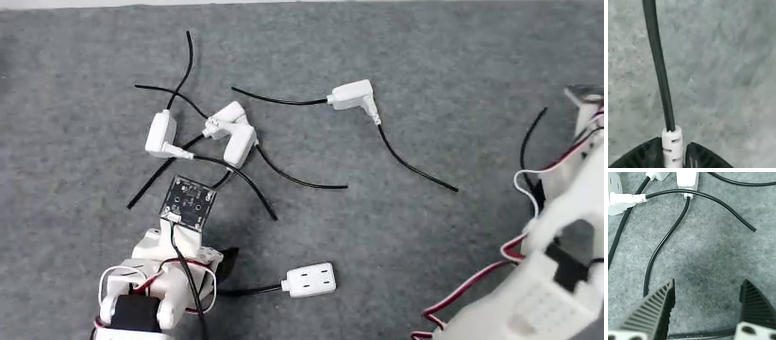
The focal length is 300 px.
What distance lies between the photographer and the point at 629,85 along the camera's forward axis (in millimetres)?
181

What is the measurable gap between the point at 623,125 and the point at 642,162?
0.086m

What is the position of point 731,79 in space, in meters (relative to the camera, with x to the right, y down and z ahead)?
(0.023, -0.003, 0.176)

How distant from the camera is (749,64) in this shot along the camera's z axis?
0.172m

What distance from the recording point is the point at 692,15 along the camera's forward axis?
6.39 inches

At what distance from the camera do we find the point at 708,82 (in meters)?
0.178

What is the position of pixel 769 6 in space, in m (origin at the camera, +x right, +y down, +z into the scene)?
(0.040, -0.040, 0.158)

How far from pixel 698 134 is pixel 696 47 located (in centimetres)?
5.8

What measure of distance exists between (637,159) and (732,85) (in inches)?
3.29

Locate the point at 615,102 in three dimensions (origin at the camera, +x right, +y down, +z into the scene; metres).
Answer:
(-0.047, 0.012, 0.187)

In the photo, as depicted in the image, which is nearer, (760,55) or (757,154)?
(760,55)

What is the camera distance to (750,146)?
7.66 inches

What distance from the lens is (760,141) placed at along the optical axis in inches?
7.60

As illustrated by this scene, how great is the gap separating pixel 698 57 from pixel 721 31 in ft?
0.063

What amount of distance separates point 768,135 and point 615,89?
0.327 ft

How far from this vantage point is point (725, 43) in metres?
0.168

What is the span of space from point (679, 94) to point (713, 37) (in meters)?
0.040

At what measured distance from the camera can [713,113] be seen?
18.6 cm

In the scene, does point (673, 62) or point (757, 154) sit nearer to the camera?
point (673, 62)

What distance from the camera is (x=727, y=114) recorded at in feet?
0.611
